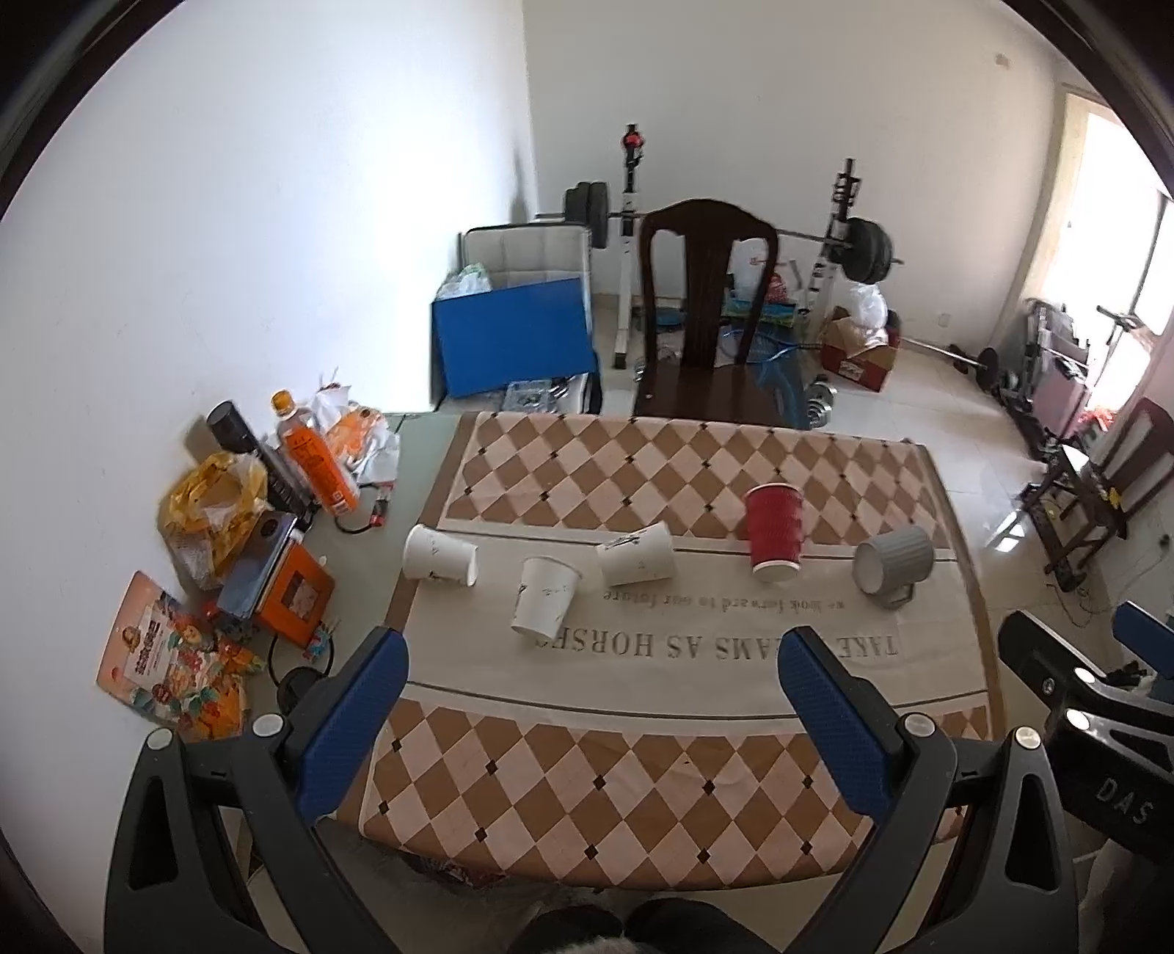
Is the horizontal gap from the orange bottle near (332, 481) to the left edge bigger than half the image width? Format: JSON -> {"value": "no"}
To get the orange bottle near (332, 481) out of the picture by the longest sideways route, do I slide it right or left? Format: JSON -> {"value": "right"}
